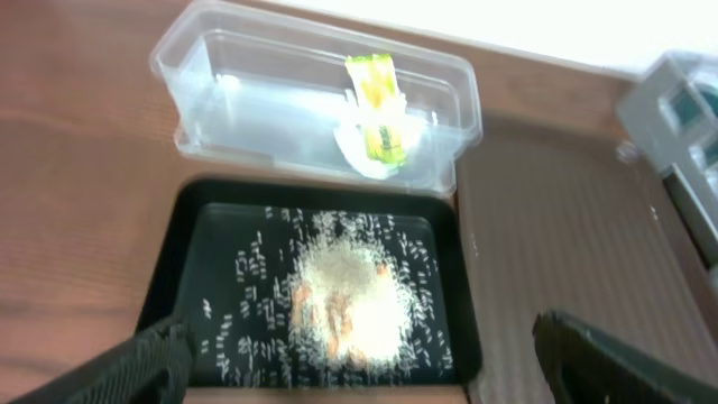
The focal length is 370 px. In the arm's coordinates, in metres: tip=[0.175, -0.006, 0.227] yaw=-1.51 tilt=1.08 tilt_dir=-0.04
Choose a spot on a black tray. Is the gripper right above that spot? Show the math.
Black tray: pixel (228, 211)
Spot straight below the gripper: below the image
Gap right in the image ≈ -0.092 m
Gap up in the image ≈ 0.180 m
Image right, in the arm's axes = (cos(yaw), sin(yaw)) = (cos(-1.51), sin(-1.51)) = (0.061, -0.998)
Image up, in the arm's axes = (-sin(yaw), cos(yaw)) = (0.998, 0.061)
Move = gap right × image right + gap up × image up = -0.092 × (0.061, -0.998) + 0.180 × (0.998, 0.061) = (0.174, 0.103) m
Target = tip + move = (0.175, -0.006) + (0.174, 0.103) = (0.349, 0.097) m
Distance to move = √(0.174² + 0.103²) = 0.202 m
Lined up (within 0.02 m)? 0.202 ≥ 0.02, so no
